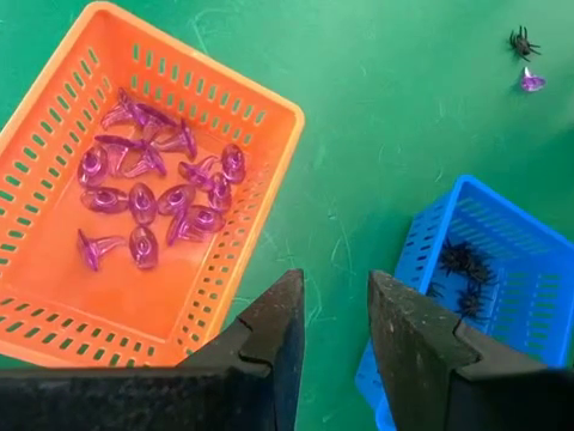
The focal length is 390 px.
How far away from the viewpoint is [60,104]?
182 millimetres

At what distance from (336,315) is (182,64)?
174mm

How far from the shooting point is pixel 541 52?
1.144 ft

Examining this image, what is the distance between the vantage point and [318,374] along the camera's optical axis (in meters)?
0.24

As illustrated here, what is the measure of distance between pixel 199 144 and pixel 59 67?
0.275 feet

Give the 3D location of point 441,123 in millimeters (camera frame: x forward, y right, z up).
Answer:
(301, 123, 72)

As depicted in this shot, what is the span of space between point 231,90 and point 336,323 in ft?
0.52

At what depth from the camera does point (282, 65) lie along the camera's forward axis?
0.27 m

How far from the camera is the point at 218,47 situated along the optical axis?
0.841 feet

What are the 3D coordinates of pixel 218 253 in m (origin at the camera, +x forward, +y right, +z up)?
(0.221, -0.039, -0.021)

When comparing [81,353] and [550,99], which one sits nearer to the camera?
[81,353]

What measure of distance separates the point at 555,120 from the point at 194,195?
32.7cm

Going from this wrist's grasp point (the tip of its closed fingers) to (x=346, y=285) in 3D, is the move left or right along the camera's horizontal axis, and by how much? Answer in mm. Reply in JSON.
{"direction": "right", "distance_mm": 25}

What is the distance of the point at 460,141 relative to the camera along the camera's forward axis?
30.5 centimetres

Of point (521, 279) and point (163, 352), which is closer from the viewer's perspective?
point (163, 352)

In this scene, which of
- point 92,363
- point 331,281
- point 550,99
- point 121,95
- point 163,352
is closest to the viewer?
point 92,363

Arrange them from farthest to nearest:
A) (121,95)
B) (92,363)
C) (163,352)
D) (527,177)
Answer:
(527,177) > (121,95) > (163,352) > (92,363)

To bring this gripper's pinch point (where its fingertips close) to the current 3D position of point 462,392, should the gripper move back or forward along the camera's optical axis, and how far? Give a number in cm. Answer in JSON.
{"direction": "back", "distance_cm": 5.3}

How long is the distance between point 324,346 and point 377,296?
167 mm

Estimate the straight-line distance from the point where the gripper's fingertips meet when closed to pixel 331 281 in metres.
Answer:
0.15

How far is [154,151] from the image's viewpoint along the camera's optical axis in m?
0.23

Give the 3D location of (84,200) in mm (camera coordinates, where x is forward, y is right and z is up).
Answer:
(214, -110, 8)

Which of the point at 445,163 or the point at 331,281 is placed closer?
the point at 331,281

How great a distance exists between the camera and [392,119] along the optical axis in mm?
289

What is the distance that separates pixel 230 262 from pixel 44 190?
0.10 m

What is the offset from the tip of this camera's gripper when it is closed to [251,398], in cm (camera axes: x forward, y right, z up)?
(-6.6, -1.8, 0.0)

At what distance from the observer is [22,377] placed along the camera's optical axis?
0.04m
